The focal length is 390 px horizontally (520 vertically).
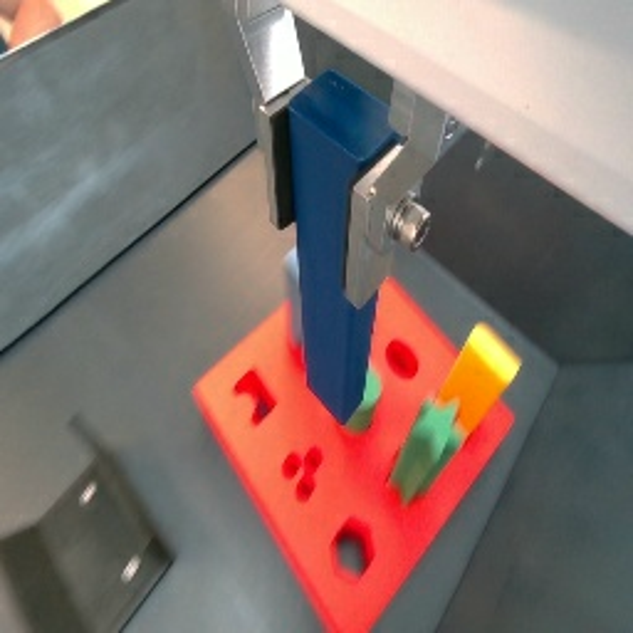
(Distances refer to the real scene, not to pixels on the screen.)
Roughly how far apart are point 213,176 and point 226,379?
0.292m

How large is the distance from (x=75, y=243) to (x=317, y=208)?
467mm

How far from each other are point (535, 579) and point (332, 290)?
29.7 centimetres

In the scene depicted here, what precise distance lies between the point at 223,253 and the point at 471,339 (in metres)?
0.340

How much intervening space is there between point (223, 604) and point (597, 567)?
314mm

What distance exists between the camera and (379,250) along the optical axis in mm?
124

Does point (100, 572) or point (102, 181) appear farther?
point (102, 181)

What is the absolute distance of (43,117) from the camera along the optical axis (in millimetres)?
471

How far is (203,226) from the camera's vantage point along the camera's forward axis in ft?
1.795

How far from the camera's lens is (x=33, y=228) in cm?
46.8

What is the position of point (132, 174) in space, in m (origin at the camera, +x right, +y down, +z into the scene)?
(-0.242, -0.146, 0.525)

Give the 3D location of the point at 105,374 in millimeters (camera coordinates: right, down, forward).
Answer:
(-239, 51, 450)

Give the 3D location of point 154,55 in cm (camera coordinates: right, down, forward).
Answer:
(-21.8, -27.5, 53.8)

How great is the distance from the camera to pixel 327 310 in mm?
174

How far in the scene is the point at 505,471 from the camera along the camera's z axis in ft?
1.344

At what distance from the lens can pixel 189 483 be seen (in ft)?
1.311

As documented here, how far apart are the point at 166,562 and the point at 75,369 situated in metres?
0.210

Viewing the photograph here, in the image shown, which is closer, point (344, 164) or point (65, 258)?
point (344, 164)

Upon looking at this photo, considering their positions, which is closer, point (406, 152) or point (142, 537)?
point (406, 152)

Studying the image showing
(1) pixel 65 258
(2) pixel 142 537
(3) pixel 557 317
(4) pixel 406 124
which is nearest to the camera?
(4) pixel 406 124

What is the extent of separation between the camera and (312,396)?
1.272 feet

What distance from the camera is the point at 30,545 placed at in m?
0.358

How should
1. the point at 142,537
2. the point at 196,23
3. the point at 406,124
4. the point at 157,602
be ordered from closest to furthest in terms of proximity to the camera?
1. the point at 406,124
2. the point at 142,537
3. the point at 157,602
4. the point at 196,23
